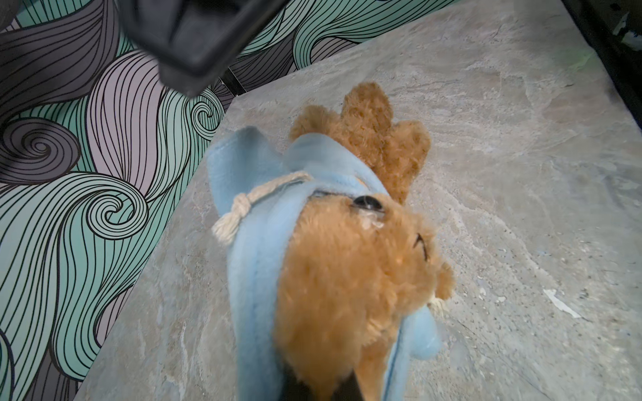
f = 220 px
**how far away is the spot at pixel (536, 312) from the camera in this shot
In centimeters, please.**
17.5

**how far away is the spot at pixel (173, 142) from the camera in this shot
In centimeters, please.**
58.6

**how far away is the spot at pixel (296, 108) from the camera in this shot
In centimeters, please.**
49.9

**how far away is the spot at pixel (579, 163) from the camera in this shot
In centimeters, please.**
20.9

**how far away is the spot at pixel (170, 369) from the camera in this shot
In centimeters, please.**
31.1

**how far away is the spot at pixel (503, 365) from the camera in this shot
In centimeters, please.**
16.9

